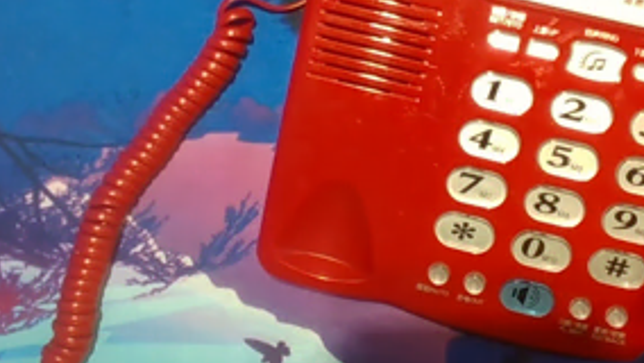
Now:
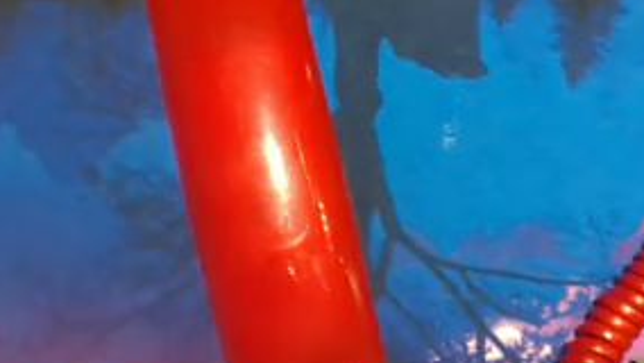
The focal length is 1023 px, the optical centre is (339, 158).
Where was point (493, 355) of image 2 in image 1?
[45, 203]
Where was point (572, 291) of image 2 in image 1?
[105, 151]
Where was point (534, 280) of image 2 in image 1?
[76, 145]
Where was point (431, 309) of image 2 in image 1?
out of view
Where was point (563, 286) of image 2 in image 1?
[98, 148]
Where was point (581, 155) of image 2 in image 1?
[107, 46]
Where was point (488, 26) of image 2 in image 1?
out of view
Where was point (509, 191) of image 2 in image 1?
[52, 77]
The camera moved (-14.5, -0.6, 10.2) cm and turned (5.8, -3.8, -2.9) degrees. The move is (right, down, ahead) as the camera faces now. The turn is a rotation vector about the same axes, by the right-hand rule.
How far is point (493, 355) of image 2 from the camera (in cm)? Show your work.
Match in image 1: (45, 203)
Lens distortion: small
With the camera's turn undone = (45, 203) rotated by (-5.8, 3.8, 2.9) degrees = (110, 293)
Parallax in x = 110 - 493 = -383 px
Pixels from centre = 110 - 339 = -229 px
Depth = (focal length · move right - pixels from centre · move ahead) / parallax = (1023 · (-14.5) - (-229) · 10.2) / (-383) = (-14833.5 - (-2335.8)) / (-383) = -12497.7 / (-383) = 32.6 cm
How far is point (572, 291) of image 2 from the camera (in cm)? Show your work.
Match in image 1: (105, 151)
Lens distortion: small
With the camera's turn undone = (105, 151) rotated by (-5.8, 3.8, 2.9) degrees = (173, 244)
Parallax in x = 173 - 572 = -399 px
Pixels from centre = 173 - 339 = -166 px
Depth = (focal length · move right - pixels from centre · move ahead) / parallax = (1023 · (-14.5) - (-166) · 10.2) / (-399) = (-14833.5 - (-1693.2)) / (-399) = -13140.3 / (-399) = 32.9 cm
